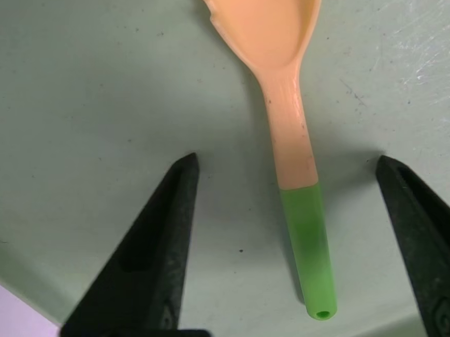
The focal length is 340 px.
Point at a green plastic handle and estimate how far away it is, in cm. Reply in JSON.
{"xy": [301, 199], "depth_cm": 11.7}
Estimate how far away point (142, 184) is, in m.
0.130
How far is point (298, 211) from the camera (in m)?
0.120
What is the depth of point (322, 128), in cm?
11.9
